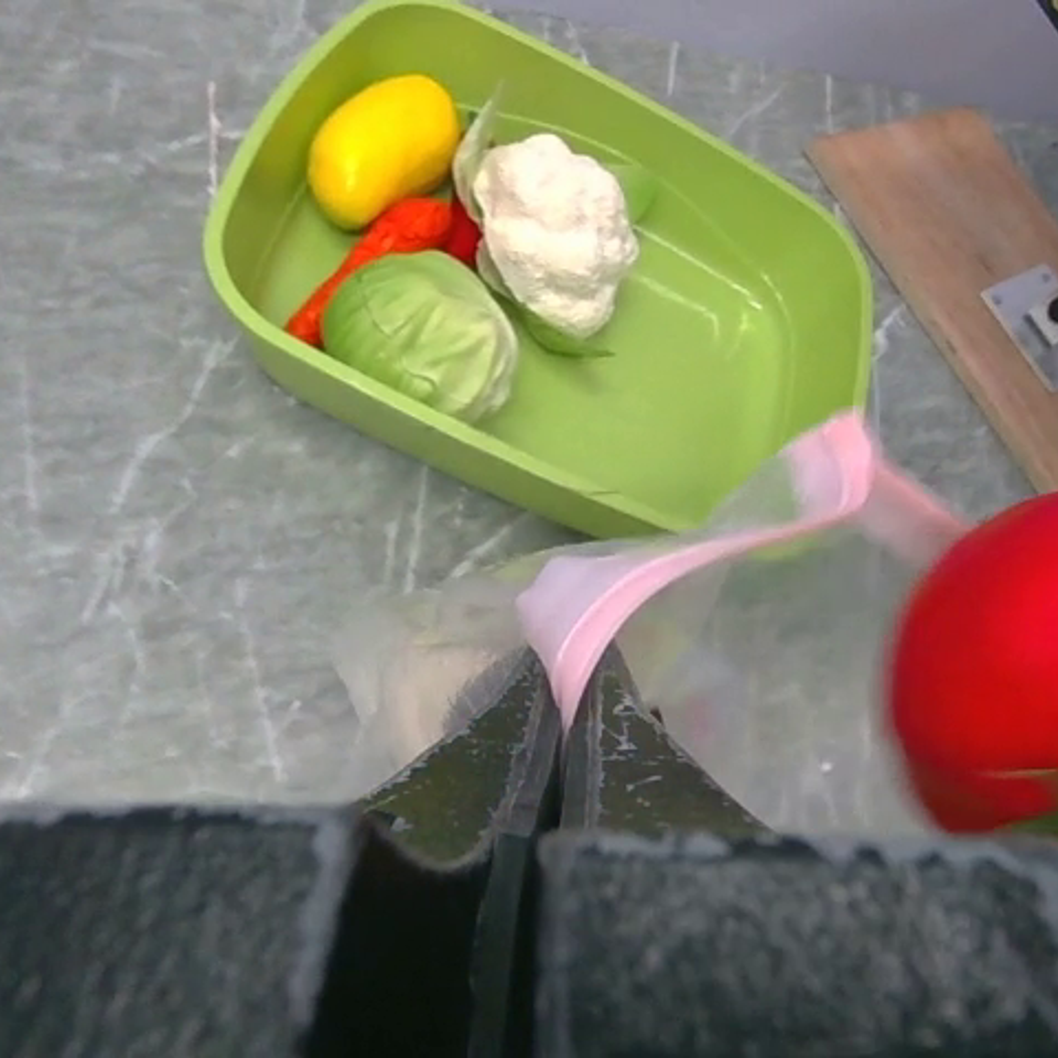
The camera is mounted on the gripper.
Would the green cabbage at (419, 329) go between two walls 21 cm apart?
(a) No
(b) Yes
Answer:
b
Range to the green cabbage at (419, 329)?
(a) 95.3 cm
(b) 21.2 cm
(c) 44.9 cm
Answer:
c
